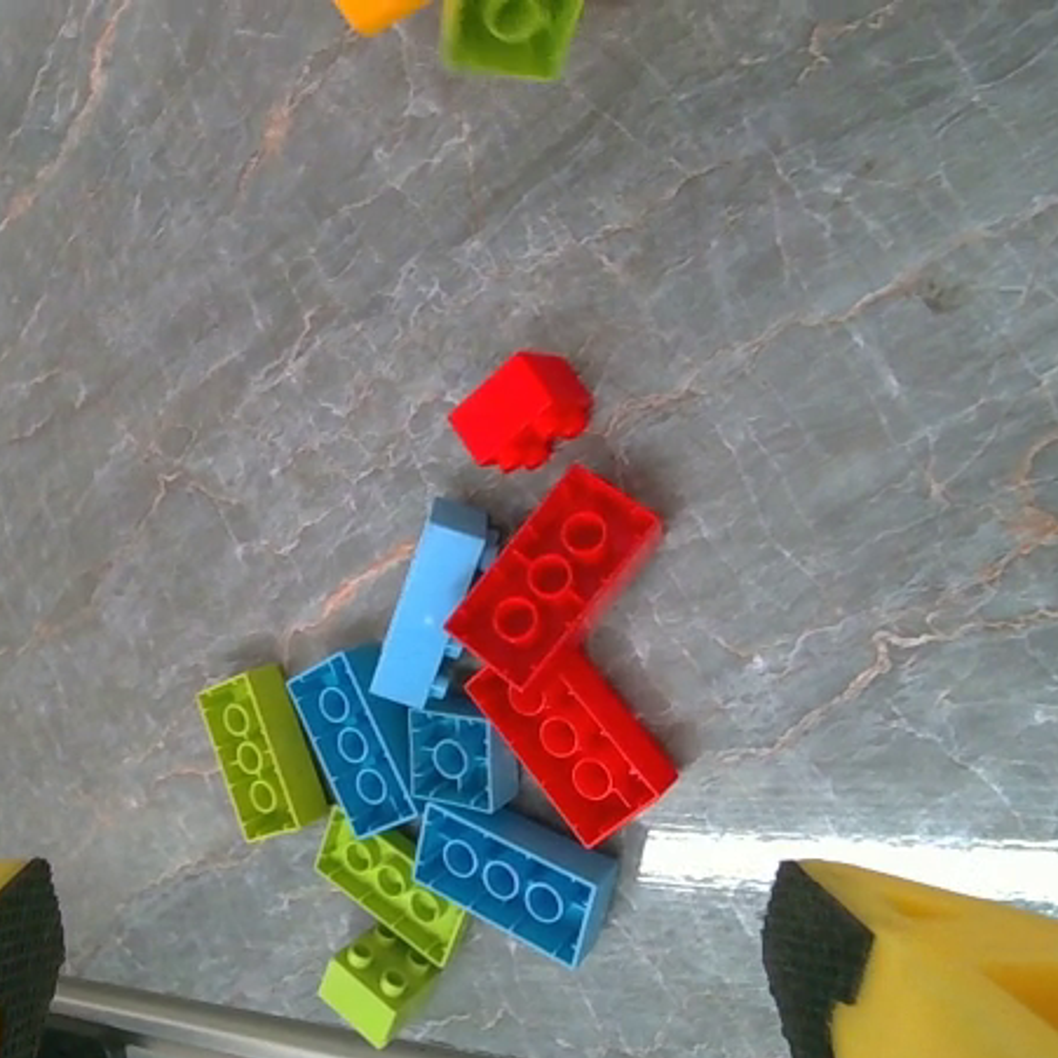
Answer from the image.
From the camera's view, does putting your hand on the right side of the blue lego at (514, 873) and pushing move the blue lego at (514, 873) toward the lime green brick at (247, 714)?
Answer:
yes
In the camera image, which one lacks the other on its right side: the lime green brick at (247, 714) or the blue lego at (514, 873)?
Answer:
the blue lego
